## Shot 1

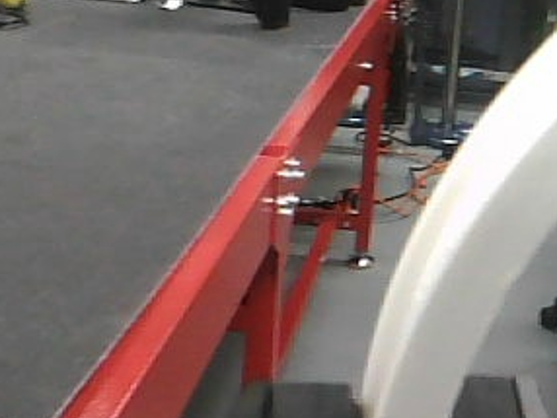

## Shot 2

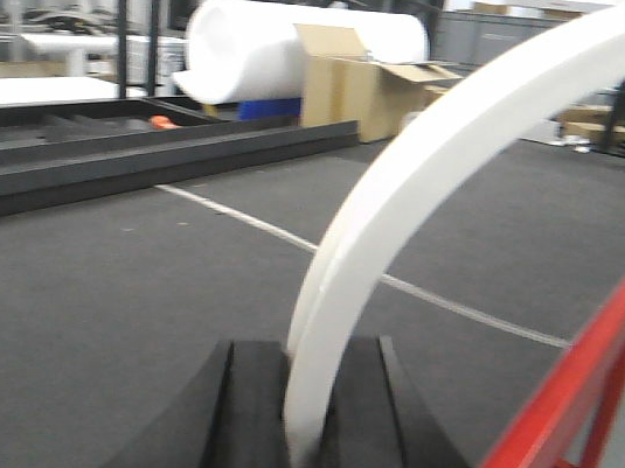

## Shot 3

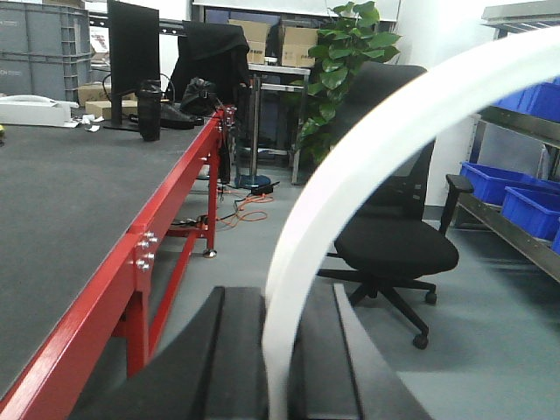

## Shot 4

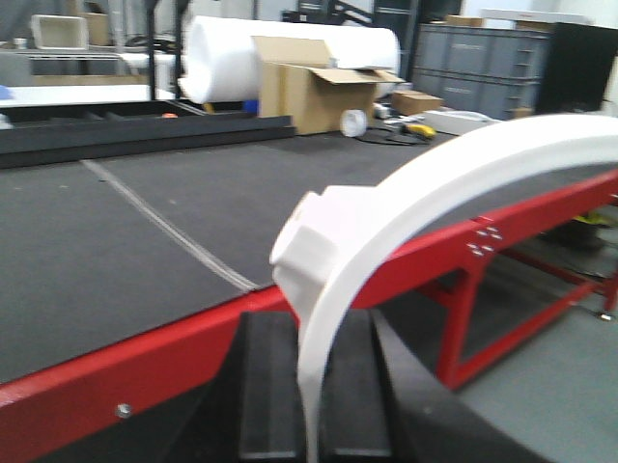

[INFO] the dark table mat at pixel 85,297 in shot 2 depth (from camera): 79cm
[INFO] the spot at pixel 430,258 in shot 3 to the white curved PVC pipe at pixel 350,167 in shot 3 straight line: 172cm
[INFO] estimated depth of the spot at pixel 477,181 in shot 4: 10cm
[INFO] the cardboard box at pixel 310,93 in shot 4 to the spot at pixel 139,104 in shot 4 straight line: 102cm
